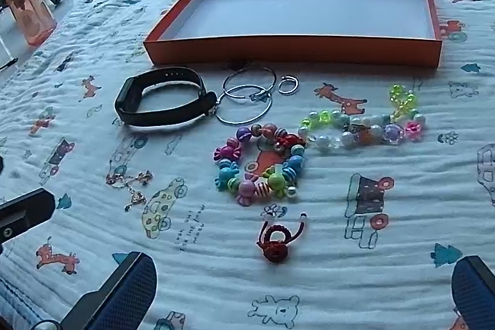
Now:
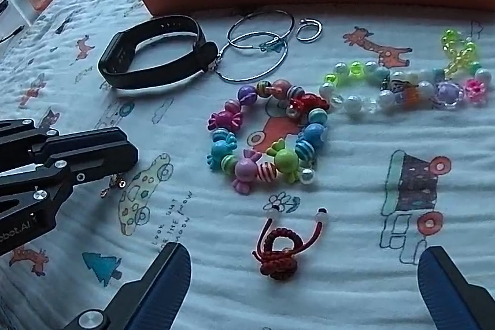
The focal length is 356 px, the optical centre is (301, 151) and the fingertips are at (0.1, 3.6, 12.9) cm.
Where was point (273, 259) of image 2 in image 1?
[272, 246]
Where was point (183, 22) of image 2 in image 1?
[185, 73]
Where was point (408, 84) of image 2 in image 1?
[363, 126]
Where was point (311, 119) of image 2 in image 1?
[293, 153]
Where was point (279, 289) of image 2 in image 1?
[276, 268]
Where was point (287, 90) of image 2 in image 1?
[274, 131]
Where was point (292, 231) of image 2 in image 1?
[284, 227]
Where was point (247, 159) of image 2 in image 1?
[247, 180]
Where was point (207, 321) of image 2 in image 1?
[224, 294]
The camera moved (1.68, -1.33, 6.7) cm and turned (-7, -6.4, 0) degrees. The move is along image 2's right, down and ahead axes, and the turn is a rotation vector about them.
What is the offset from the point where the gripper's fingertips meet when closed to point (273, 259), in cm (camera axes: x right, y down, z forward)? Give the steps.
In image 1: (272, 246)
Lens distortion: small
Corrected for the turn = (272, 246) rotated by (7, 6.4, 0) degrees = (312, 200)
Shift in y = 200 - 259 = -59 px
Pixels from centre = 200 - 151 = 49 px
Depth = (focal length · move down - pixels from centre · move ahead) / shift = (356 · (-1.33) - 49 · 6.7) / (-59) = (-473.48 - 328.3) / (-59) = -801.78 / (-59) = 13.6 cm
Right of the camera ≈ -1.1 cm
Down from the camera ≈ 4.3 cm
Offset = (right, down, depth) - fingertips = (-1.1, 4.3, 13.6) - (0.1, 3.6, 12.9) = (-1.2, 0.7, 0.7) cm
Between the fingers? maybe
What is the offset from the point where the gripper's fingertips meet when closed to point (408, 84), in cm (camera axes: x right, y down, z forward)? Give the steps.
In image 1: (363, 126)
Lens distortion: small
Corrected for the turn = (363, 126) rotated by (7, 6.4, 0) degrees = (406, 80)
Shift in y = 80 - 84 = -4 px, too small to triangulate
Estimated depth ≈ 17.6 cm
Right of the camera ≈ 5.5 cm
Down from the camera ≈ -3.5 cm
Offset = (right, down, depth) - fingertips = (5.5, -3.5, 17.6) - (0.1, 3.6, 12.9) = (5.4, -7.1, 4.7) cm
Between the fingers? no
